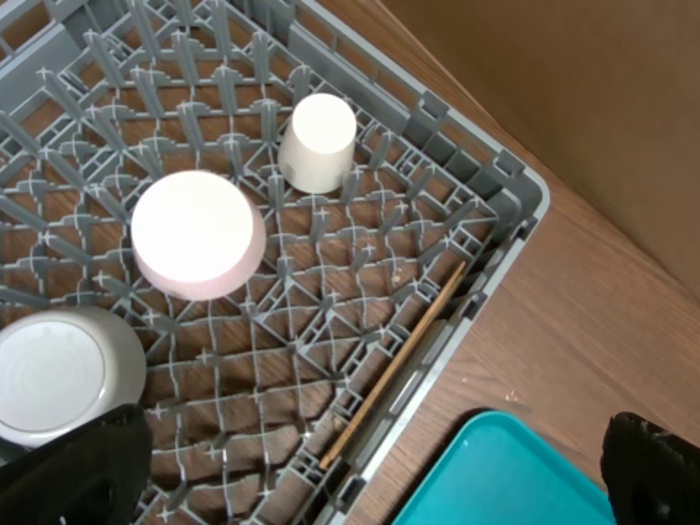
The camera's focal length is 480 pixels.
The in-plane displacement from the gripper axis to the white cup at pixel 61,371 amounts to 237 mm to the left and 155 mm down.
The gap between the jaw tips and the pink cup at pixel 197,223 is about 348 mm.
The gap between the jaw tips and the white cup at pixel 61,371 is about 352 mm.
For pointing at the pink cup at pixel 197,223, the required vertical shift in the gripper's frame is down.
